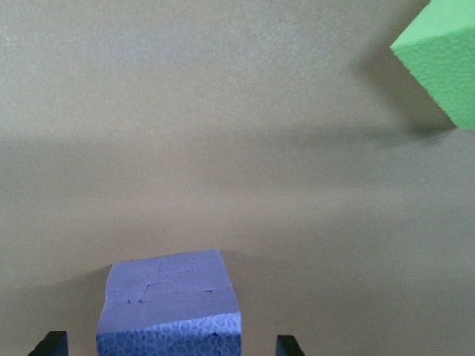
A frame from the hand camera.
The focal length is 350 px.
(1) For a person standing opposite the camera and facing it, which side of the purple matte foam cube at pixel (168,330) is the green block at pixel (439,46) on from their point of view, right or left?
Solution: left
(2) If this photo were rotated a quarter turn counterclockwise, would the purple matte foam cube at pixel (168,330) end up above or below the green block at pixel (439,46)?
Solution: below
